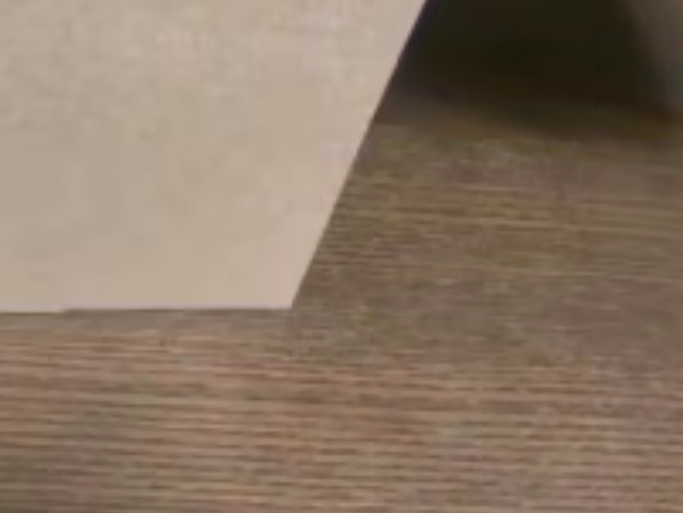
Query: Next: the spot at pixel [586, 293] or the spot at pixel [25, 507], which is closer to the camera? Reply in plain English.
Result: Of the spot at pixel [586, 293] and the spot at pixel [25, 507], the camera is closer to the spot at pixel [25, 507].
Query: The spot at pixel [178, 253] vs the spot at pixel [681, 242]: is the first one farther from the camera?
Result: Nope.
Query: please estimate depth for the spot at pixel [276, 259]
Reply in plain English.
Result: Along the camera's viewing axis, the spot at pixel [276, 259] is 207 millimeters out.
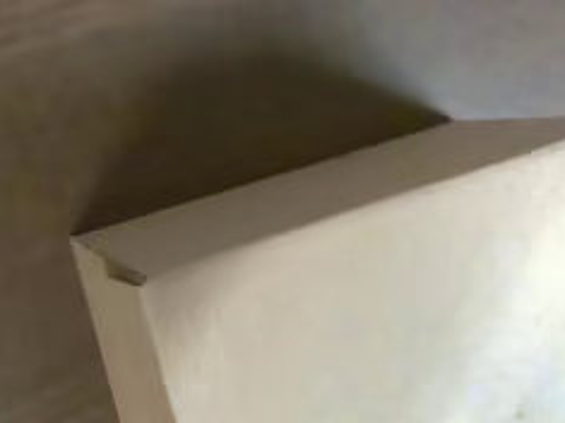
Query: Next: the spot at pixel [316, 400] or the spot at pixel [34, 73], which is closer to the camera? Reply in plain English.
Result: Of the spot at pixel [316, 400] and the spot at pixel [34, 73], the camera is closer to the spot at pixel [316, 400].
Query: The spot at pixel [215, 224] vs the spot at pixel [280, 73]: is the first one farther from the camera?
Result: Nope.
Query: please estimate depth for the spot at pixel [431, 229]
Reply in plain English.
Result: Along the camera's viewing axis, the spot at pixel [431, 229] is 266 millimeters out.
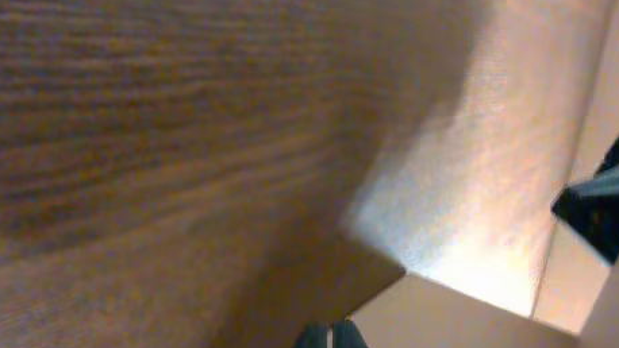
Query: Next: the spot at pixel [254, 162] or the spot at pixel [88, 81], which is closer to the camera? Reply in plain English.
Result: Of the spot at pixel [254, 162] and the spot at pixel [88, 81], the camera is closer to the spot at pixel [88, 81].
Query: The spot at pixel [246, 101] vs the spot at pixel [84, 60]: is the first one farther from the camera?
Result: Yep.
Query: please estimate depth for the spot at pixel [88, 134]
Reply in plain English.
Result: Along the camera's viewing axis, the spot at pixel [88, 134] is 104 millimeters out.
